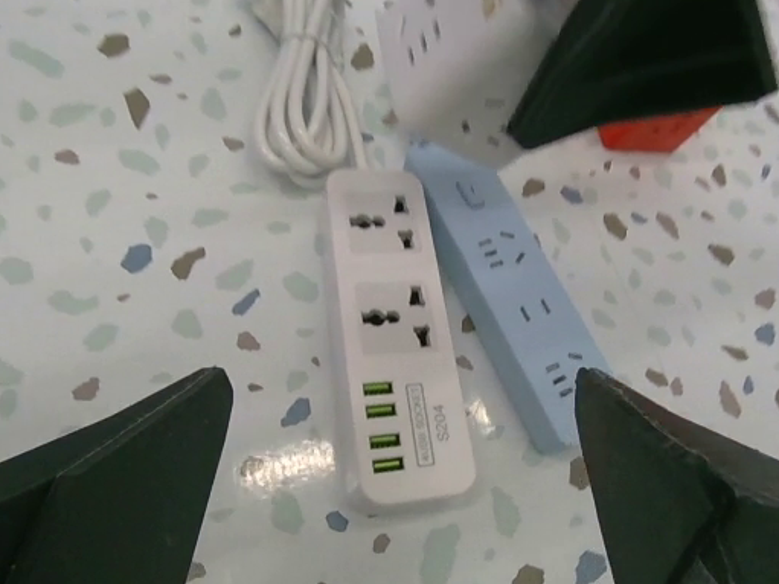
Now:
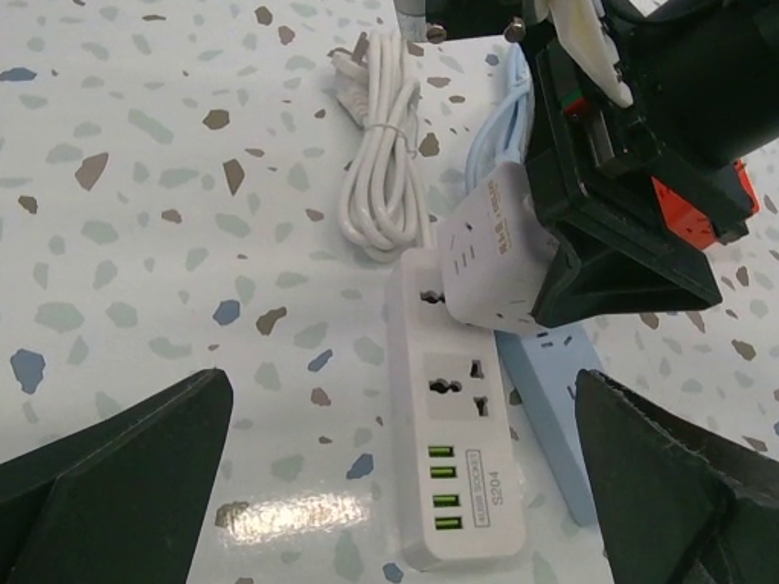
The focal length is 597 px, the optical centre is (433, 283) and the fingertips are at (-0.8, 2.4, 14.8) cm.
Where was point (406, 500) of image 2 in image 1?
[346, 444]
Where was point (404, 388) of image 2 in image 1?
[337, 324]
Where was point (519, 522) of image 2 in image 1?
[468, 457]
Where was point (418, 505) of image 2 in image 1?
[354, 448]
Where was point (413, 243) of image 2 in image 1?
[344, 163]
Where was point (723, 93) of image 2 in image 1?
out of view
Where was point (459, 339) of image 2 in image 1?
[396, 264]
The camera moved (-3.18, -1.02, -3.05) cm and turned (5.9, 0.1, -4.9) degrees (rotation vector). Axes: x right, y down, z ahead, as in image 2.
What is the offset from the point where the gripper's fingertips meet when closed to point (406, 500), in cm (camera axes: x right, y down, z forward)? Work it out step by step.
Same point in image 1: (346, 444)
Lens distortion: small
Without the rotation = (346, 444) rotated by (-5.9, -0.1, 4.9) degrees = (325, 504)
Shift in x = 325 - 406 = -81 px
Pixels from centre = 325 - 433 = -108 px
Depth = (focal length * move right - pixels from centre * move ahead) / shift = (597 * (-3.18) - (-108) * (-3.05)) / (-81) = (-1898.46 - 329.4) / (-81) = -2227.86 / (-81) = 27.5 cm
Right of the camera = (x - centre x) * depth / focal length = (406 - 433) * 27.5 / 597 = -1.2 cm
Down from the camera = (y - centre y) * depth / focal length = (500 - 283) * 27.5 / 597 = 10.0 cm
Offset = (right, down, depth) - fingertips = (-1.2, 10.0, 27.5) - (-0.8, 2.4, 14.8) = (-0.4, 7.6, 12.7) cm
Between the fingers? no
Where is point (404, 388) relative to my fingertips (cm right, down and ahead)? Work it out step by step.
Same point in image 1: (337, 324)
Lens distortion: small
Without the rotation = (337, 324) rotated by (-5.9, -0.1, 4.9) degrees = (329, 378)
Shift in x = 329 - 404 = -75 px
Pixels from centre = 329 - 433 = -104 px
Depth = (focal length * move right - pixels from centre * move ahead) / shift = (597 * (-3.18) - (-104) * (-3.05)) / (-75) = (-1898.46 - 317.2) / (-75) = -2215.66 / (-75) = 29.5 cm
Right of the camera = (x - centre x) * depth / focal length = (404 - 433) * 29.5 / 597 = -1.4 cm
Down from the camera = (y - centre y) * depth / focal length = (388 - 283) * 29.5 / 597 = 5.2 cm
Offset = (right, down, depth) - fingertips = (-1.4, 5.2, 29.5) - (-0.8, 2.4, 14.8) = (-0.6, 2.8, 14.7) cm
Between the fingers? no
